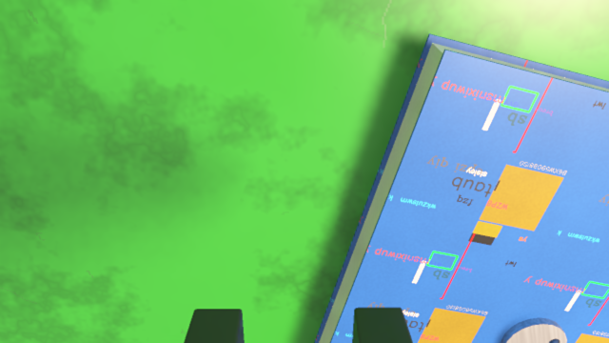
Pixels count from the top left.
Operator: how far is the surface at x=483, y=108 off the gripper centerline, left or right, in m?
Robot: 0.049 m right.
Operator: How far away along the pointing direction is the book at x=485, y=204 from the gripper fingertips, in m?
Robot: Approximately 0.054 m.
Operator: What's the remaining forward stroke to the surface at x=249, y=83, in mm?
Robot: Approximately 68 mm.
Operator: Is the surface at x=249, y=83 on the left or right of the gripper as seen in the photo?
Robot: Left.
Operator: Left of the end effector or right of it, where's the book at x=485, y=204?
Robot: Right.
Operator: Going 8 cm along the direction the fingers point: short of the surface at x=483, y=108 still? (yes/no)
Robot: No.
